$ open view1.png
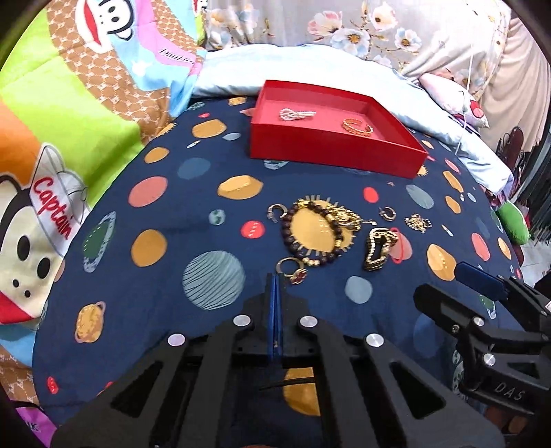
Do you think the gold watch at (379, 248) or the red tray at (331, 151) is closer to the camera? gold watch
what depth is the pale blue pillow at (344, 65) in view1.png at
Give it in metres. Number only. 0.756
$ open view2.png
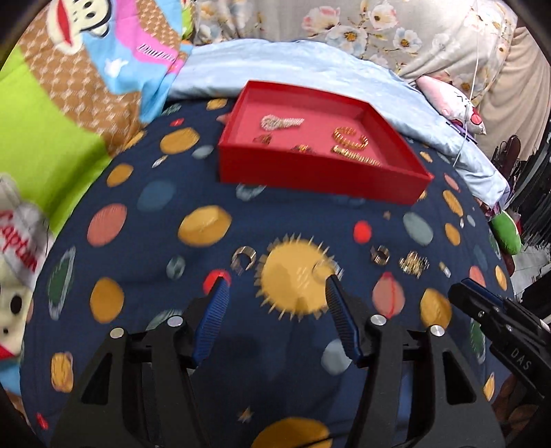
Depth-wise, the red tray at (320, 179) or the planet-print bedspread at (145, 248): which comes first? planet-print bedspread
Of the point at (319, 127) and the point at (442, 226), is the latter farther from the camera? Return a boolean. false
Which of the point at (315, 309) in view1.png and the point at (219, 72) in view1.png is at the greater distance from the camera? point at (219, 72) in view1.png
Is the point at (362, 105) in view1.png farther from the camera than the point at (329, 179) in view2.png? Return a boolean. true
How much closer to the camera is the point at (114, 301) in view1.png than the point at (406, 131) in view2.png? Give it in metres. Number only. 0.254
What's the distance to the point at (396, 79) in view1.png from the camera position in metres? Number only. 0.813
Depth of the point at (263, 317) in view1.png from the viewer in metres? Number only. 0.086
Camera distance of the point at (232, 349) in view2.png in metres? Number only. 0.123
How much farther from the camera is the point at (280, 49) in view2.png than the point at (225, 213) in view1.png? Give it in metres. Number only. 0.522
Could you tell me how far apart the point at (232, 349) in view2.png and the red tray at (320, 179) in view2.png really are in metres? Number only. 0.171
